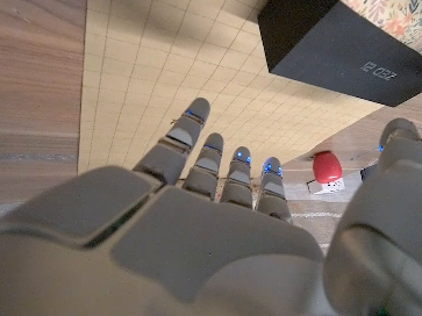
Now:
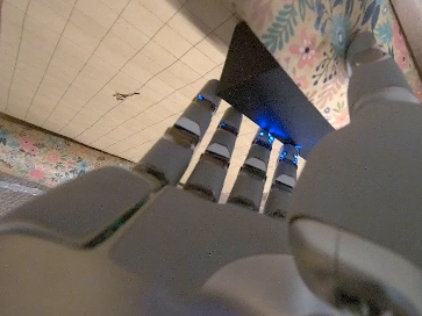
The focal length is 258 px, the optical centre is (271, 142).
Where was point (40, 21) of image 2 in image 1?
[109, 88]
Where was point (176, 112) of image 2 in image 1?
[220, 112]
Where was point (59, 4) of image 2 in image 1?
[124, 66]
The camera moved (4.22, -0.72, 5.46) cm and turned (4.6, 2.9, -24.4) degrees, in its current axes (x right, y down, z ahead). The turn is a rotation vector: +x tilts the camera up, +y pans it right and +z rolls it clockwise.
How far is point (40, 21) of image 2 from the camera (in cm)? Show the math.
In image 1: (109, 88)
Lens distortion: small, but non-square pixels can throw off triangulation
Depth ≈ 21.8 cm
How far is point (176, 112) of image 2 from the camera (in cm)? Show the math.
In image 1: (220, 112)
Lens distortion: small
Without the rotation = (220, 112) rotated by (-4.6, -2.9, 24.4) degrees = (220, 111)
Disparity in x = 220 - 176 = 44 px
Pixels from centre = 220 - 271 = -51 px
Depth = (focal length * move right - pixels from centre * move ahead) / disparity = (258 * 4.22 - (-51) * 5.46) / 44 = (1088.76 - (-278.46)) / 44 = 1367.22 / 44 = 31.1 cm
